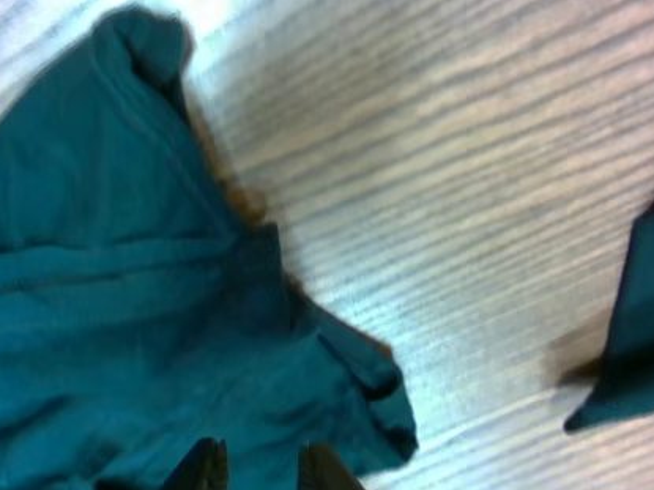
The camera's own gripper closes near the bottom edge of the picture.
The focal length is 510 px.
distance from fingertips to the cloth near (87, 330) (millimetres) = 136
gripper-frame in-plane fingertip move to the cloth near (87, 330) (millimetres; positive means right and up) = (-71, -35)
